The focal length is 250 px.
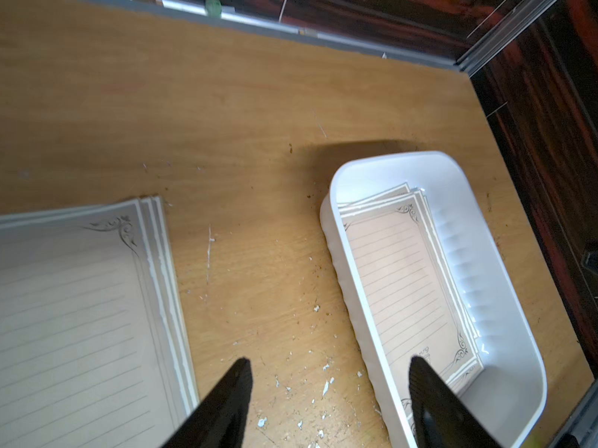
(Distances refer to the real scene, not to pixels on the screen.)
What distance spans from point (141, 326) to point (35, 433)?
85 mm

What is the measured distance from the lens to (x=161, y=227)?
26.9 cm

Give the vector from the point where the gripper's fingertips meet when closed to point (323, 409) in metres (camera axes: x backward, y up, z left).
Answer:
(-0.175, -0.137, -0.017)

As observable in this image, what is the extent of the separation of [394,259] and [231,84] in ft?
1.040

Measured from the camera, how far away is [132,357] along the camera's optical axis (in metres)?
0.232

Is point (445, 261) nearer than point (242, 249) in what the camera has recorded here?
No

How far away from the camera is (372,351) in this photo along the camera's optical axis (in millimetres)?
247

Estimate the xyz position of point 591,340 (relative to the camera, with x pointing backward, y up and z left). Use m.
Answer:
(-0.462, -0.231, -0.617)

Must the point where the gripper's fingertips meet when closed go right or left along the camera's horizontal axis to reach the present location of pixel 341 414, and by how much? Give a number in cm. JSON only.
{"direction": "right", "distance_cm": 3.8}

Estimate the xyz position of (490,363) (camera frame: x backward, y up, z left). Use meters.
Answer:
(-0.348, -0.197, -0.289)

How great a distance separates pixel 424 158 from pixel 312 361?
28.9cm

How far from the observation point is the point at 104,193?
0.860ft

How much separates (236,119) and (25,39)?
7.87 inches

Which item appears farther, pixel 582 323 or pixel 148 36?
pixel 582 323

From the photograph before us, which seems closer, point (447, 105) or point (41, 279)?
point (41, 279)

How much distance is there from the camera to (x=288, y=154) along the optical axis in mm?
345

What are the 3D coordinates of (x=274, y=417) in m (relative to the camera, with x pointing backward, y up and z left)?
(-0.253, -0.182, 0.023)

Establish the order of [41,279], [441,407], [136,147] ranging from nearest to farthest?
[441,407]
[41,279]
[136,147]

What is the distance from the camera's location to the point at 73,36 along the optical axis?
295mm

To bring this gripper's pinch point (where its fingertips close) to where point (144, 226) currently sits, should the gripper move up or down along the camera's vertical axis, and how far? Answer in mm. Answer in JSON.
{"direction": "up", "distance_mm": 49}

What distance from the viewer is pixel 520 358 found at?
0.315 m

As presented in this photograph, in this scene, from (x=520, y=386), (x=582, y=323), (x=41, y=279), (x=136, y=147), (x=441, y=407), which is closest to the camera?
(x=441, y=407)

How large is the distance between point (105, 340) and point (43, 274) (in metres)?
0.071

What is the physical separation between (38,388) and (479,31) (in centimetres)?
83.3

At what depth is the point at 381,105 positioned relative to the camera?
0.438 meters

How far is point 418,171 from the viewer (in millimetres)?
359

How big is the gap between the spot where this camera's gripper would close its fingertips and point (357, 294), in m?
0.163
